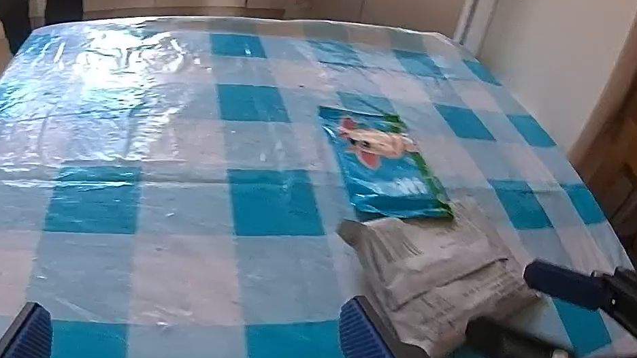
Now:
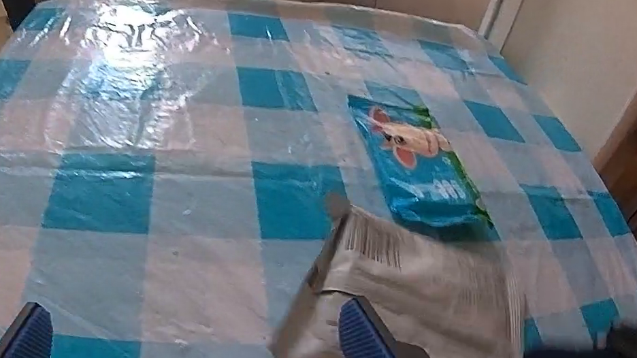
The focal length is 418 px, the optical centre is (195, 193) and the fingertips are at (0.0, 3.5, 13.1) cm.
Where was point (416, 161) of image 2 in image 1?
[380, 162]
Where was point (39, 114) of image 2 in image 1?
[37, 133]
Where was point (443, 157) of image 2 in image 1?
[407, 158]
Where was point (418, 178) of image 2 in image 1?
[380, 177]
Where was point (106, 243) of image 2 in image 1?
[99, 242]
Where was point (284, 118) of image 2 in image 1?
[259, 129]
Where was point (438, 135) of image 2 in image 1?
[405, 138]
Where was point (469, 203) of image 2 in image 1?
[430, 197]
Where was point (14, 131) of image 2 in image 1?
[16, 148]
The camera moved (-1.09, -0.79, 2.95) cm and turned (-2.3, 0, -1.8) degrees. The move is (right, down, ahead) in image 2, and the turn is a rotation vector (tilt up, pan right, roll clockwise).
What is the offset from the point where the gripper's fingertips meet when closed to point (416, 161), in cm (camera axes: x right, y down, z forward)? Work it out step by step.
In image 1: (380, 162)
Lens distortion: too large to triangulate
Estimated depth ≈ 24.0 cm
Right of the camera ≈ 14.2 cm
Down from the camera ≈ -2.1 cm
Offset = (right, down, depth) - fingertips = (14.2, -2.1, 24.0) - (0.0, 3.5, 13.1) = (14.2, -5.6, 10.9) cm
If I closed now, would that point be between the fingertips? no
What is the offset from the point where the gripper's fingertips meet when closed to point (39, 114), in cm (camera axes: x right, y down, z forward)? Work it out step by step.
In image 1: (37, 133)
Lens distortion: small
Without the rotation = (37, 133) rotated by (2.3, 0, 1.8) degrees = (38, 111)
Shift in y = 111 - 114 = -3 px, too small to triangulate
Estimated depth ≈ 26.4 cm
Right of the camera ≈ -10.5 cm
Down from the camera ≈ -5.3 cm
Offset = (right, down, depth) - fingertips = (-10.5, -5.3, 26.4) - (0.0, 3.5, 13.1) = (-10.5, -8.8, 13.3) cm
If I closed now, would that point be between the fingertips? no
